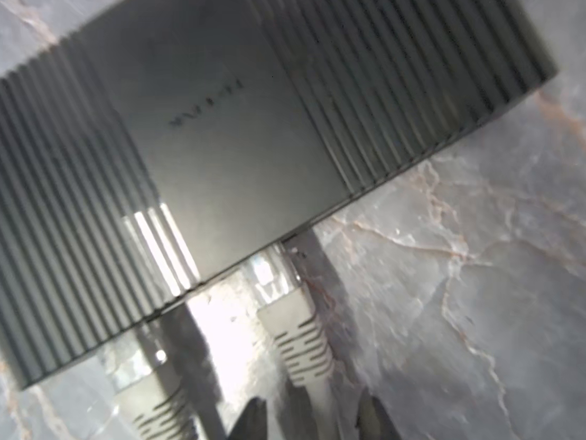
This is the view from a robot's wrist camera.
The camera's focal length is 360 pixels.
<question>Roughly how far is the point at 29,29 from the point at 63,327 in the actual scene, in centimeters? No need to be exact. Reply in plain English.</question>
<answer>A string stretched from the point at 29,29 to the point at 63,327 would measure 9 cm.</answer>
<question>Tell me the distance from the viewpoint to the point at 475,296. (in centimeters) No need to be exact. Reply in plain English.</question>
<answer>The depth of the point at 475,296 is 10 cm.</answer>
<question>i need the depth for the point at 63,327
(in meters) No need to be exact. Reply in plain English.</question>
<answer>From where the picture was taken, the point at 63,327 is about 0.09 m away.</answer>
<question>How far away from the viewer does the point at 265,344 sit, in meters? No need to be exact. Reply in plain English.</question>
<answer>Seen from the camera, the point at 265,344 lies at a depth of 0.11 m.</answer>
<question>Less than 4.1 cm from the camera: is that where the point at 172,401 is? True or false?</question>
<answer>false</answer>
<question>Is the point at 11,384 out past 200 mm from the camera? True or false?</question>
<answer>false</answer>
